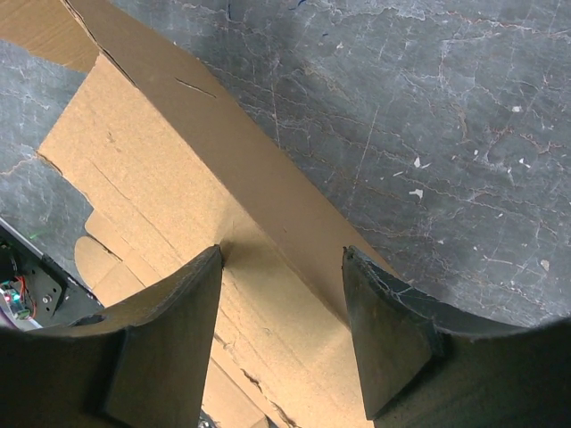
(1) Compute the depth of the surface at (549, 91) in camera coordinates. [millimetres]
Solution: Around 238 millimetres
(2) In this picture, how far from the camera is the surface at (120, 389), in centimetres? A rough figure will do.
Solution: Around 6 centimetres
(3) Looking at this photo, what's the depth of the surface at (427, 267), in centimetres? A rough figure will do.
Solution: Around 30 centimetres
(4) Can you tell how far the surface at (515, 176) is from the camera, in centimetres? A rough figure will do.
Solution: Around 26 centimetres
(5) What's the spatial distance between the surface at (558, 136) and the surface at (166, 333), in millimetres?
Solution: Around 287 millimetres
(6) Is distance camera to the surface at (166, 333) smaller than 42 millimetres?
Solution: No
